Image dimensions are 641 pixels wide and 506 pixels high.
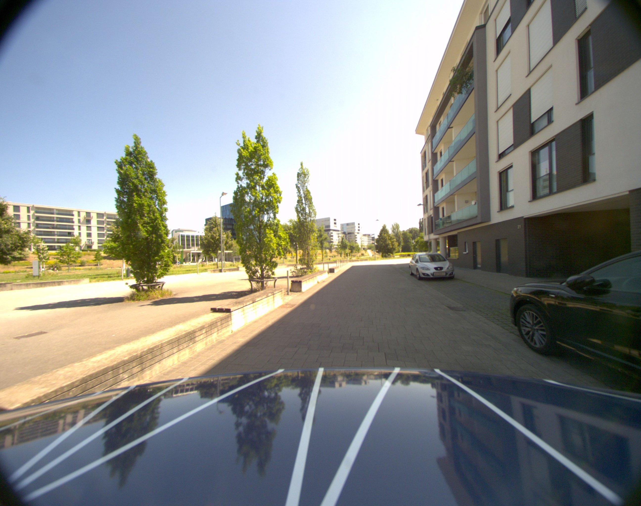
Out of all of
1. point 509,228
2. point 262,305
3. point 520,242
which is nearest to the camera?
point 262,305

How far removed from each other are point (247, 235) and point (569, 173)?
12.5 meters

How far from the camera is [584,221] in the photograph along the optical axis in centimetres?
1016

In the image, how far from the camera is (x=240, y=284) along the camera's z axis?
1371 cm

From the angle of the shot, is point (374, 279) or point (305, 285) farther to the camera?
point (374, 279)

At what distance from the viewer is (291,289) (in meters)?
9.75

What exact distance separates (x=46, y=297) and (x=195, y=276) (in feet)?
30.7

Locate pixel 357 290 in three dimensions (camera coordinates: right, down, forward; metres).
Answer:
(1.57, 1.56, 9.90)

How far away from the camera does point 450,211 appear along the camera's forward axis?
70.6 ft

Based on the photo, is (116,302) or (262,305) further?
(116,302)

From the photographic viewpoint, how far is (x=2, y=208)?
46.3ft

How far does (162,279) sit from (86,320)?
2794mm

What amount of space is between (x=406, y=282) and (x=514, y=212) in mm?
6433

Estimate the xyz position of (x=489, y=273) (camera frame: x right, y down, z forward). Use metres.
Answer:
(10.46, 1.11, 14.05)

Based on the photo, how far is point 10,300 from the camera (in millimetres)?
10570

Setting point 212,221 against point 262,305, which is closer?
point 262,305

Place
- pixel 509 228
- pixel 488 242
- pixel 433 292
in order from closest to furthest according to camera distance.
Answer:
pixel 433 292 < pixel 509 228 < pixel 488 242

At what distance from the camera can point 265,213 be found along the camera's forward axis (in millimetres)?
8846

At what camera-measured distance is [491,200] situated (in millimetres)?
13579

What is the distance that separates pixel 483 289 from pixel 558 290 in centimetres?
630

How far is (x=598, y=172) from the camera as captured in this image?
7198 millimetres

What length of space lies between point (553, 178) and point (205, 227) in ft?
109

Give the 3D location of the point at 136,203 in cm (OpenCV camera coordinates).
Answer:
(-742, -207, 903)
